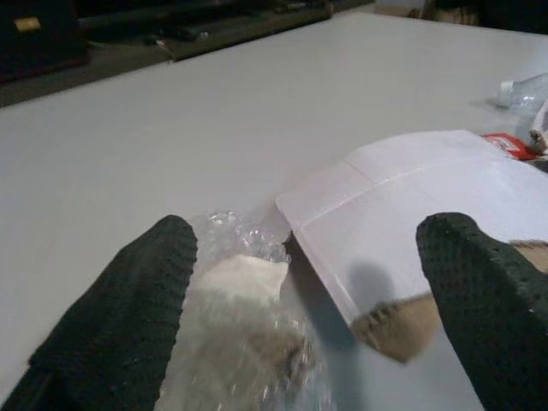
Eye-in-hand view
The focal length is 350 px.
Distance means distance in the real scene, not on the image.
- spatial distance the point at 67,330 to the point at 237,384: 5.9 cm.
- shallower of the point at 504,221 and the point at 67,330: The point at 67,330.
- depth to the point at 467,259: 7.8 cm.
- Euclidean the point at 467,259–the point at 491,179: 14.7 cm.
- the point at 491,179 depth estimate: 19.8 cm.
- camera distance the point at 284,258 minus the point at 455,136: -7.9 cm.
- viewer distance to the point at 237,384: 10.1 cm.
